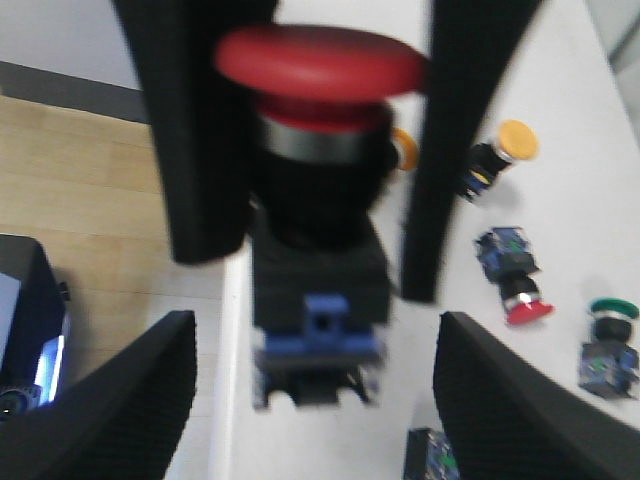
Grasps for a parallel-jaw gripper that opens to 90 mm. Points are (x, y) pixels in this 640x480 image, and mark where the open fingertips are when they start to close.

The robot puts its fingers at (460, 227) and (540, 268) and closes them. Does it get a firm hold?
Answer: Yes

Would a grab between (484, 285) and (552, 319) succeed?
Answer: Yes

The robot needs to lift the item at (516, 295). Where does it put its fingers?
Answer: [[469, 274], [547, 279]]

